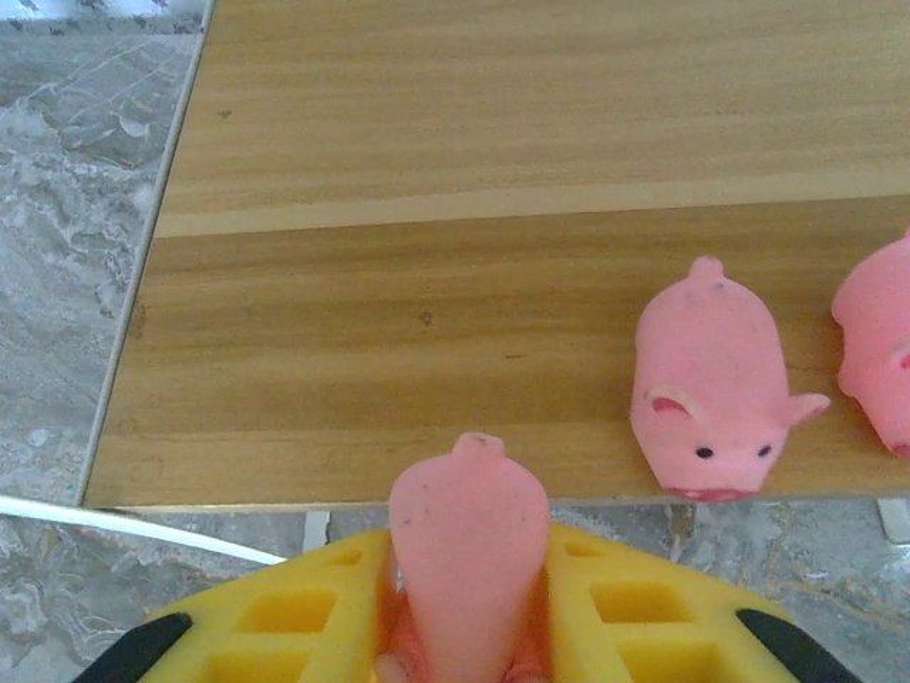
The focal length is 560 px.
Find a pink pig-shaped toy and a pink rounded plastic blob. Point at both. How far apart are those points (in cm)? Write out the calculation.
Pink pig-shaped toy: pixel (715, 411), depth ≈ 10.6 cm
Pink rounded plastic blob: pixel (469, 512), depth ≈ 7.5 cm
Gap in the image plane ≈ 4.9 cm
Depth gap = 10.6 − 7.5 = 3.1 cm
Distance = √(gap in the image plane² + depth gap²) = √(4.9² + 3.1²) = 5.8 cm
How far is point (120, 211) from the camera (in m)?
0.382
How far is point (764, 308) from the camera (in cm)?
11.5
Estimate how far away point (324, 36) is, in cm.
19.8
